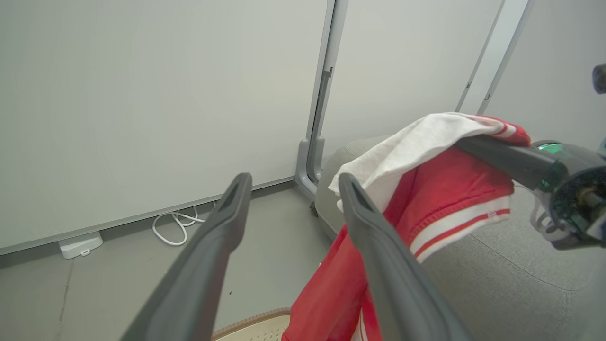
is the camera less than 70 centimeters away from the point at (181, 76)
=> yes
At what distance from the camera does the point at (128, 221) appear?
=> 64.4 centimeters
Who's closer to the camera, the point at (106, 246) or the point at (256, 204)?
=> the point at (106, 246)
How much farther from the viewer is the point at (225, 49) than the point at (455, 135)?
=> 43.1 centimeters
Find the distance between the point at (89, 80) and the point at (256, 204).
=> 59.6 centimeters
